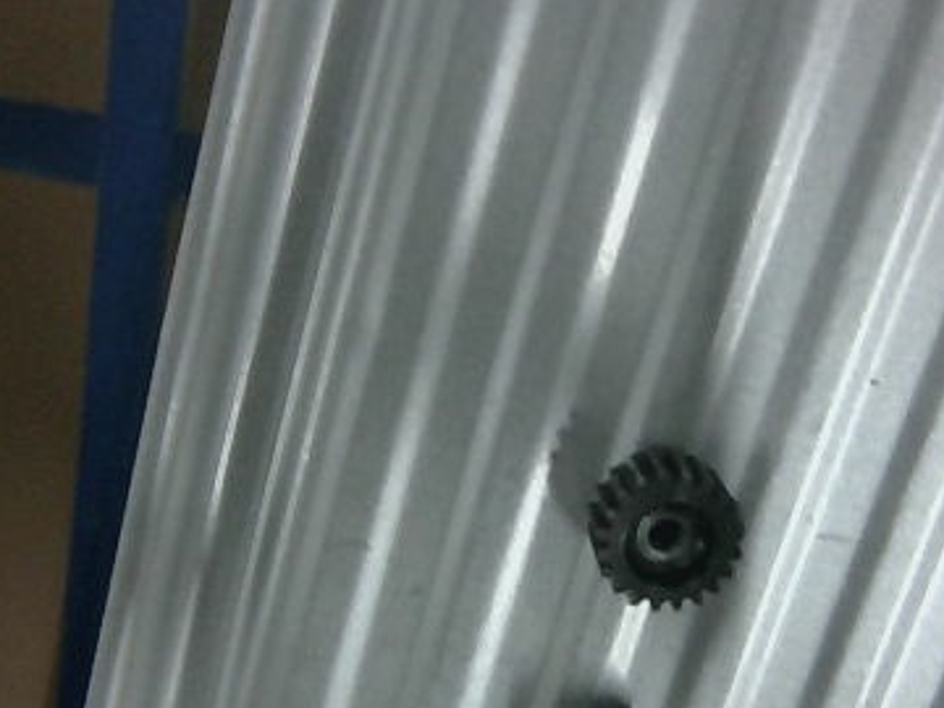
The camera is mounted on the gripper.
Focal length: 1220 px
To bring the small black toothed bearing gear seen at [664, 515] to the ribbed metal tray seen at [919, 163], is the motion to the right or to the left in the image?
right

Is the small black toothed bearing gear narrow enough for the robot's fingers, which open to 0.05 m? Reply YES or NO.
YES

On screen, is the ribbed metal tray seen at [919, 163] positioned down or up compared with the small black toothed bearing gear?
up

